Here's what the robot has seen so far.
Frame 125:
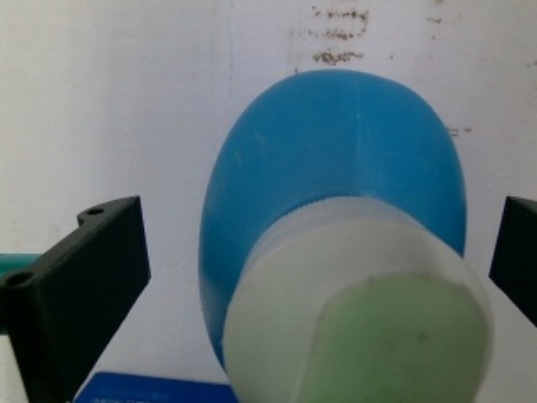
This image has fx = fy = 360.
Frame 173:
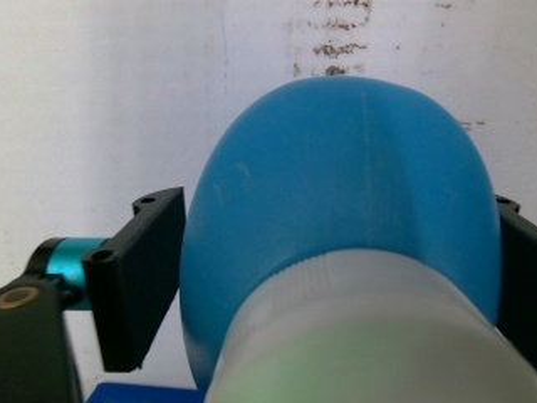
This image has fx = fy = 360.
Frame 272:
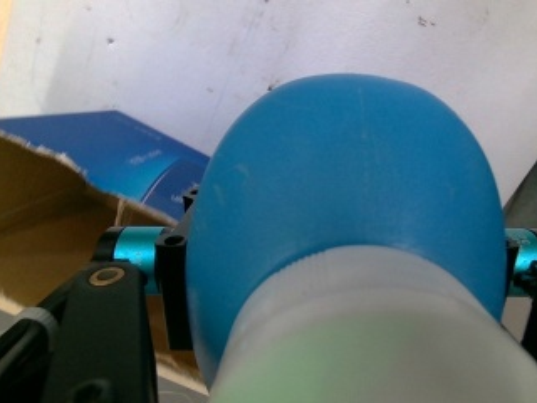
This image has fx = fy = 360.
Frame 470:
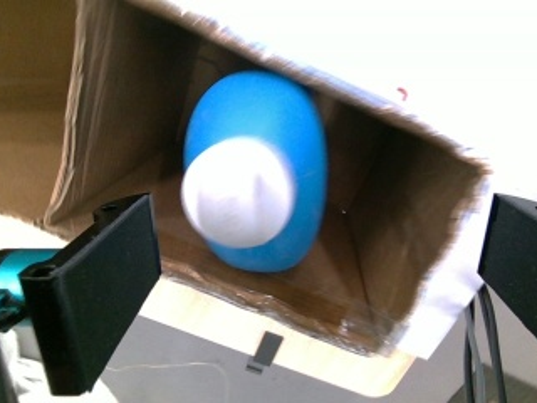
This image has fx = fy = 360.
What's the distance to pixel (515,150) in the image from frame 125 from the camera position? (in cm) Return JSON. {"estimate_cm": 22.0}
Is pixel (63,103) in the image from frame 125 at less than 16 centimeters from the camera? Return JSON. {"estimate": false}
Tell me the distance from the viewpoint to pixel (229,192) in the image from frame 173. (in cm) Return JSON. {"estimate_cm": 7.8}
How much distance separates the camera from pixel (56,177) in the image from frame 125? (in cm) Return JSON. {"estimate_cm": 23.7}
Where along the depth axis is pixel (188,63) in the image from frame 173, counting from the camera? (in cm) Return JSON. {"estimate_cm": 20.6}
